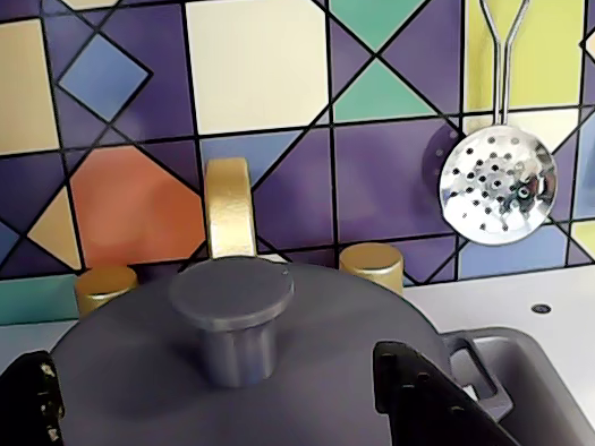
Q1. Give me the range from the camera to the spot at pixel (x=84, y=322). Use cm. A rough figure will do. Don't use digits.
A1. Nineteen centimetres.

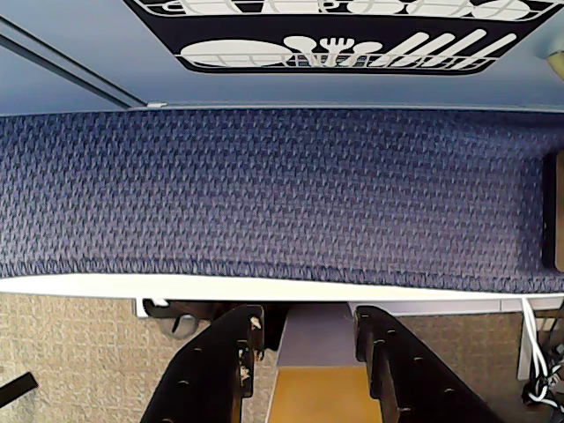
Q2. Give me the range from the camera to the spot at pixel (x=485, y=184). Use cm. A rough figure will do. Don't use digits.
A2. Thirty centimetres.

